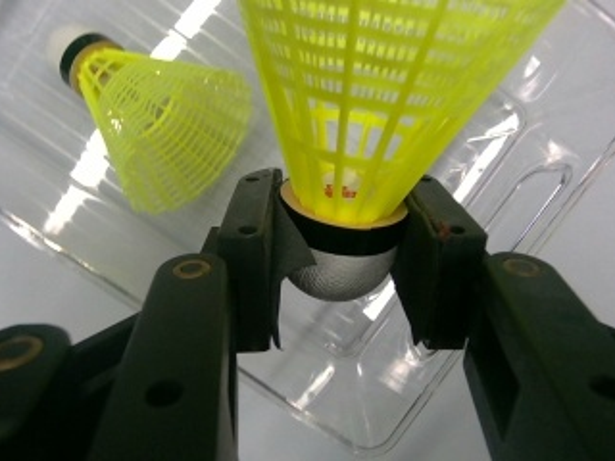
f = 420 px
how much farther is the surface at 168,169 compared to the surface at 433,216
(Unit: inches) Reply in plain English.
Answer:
The surface at 168,169 is farther by 3.5 inches.
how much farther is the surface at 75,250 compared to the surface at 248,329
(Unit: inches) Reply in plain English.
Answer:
The surface at 75,250 is farther by 4.4 inches.
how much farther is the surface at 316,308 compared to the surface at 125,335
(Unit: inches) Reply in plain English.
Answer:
The surface at 316,308 is farther by 5.3 inches.
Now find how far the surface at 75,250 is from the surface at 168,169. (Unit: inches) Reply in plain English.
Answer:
Just about 2.6 inches.
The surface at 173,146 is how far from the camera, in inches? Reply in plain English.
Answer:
7.1 inches, roughly.
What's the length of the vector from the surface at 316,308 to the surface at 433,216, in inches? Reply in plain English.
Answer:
Approximately 4.9 inches.
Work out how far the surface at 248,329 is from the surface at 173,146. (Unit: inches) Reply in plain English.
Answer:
Around 4.6 inches, point to point.
